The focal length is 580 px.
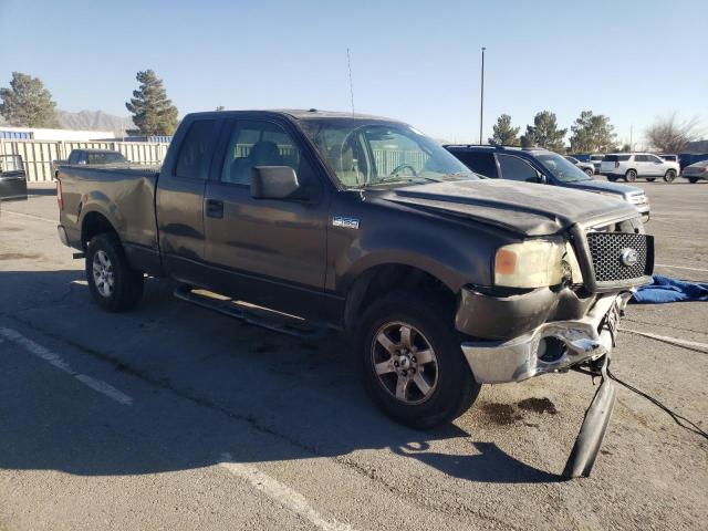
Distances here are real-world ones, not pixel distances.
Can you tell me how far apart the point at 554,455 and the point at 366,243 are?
1.68 meters

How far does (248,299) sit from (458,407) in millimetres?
2036

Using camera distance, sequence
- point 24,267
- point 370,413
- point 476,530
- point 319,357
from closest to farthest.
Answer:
1. point 476,530
2. point 370,413
3. point 319,357
4. point 24,267

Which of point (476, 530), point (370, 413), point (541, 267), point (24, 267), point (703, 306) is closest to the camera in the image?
point (476, 530)

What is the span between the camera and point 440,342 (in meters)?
3.41

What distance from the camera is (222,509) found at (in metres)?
2.87

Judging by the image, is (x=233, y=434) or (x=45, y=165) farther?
(x=45, y=165)

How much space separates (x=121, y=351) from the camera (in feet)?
16.4

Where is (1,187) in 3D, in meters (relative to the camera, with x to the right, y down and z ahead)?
(-9.54, -2.11, 15.74)

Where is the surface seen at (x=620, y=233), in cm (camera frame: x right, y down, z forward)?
(166, -20, 362)

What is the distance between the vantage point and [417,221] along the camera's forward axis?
3.50m

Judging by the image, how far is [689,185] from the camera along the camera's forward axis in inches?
1284

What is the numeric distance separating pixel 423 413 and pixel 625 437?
126 centimetres

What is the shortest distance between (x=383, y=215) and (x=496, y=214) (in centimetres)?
71

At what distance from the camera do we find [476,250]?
321cm

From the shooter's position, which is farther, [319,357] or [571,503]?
[319,357]

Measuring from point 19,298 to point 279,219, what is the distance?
4211 millimetres

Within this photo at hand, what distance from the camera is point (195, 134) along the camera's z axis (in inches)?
205

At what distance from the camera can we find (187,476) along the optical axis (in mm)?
3154

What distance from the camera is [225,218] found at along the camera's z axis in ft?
15.4

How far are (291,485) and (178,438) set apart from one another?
0.88 metres

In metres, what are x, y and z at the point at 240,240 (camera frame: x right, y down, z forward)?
(-0.90, -0.20, 4.59)

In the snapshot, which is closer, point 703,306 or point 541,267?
point 541,267
